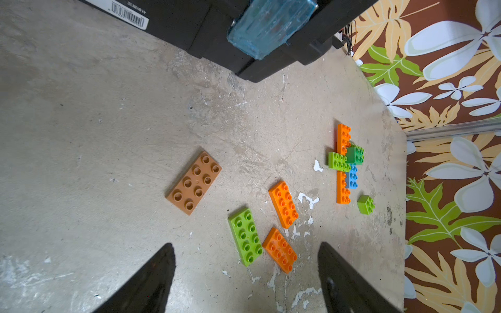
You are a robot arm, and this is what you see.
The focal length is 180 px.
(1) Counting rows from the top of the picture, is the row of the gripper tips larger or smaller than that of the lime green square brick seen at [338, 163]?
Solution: larger
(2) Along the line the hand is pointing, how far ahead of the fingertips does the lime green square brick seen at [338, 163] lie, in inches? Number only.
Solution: 9.6
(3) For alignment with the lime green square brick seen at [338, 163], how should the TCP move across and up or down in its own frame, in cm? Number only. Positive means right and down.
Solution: (18.2, 8.7)
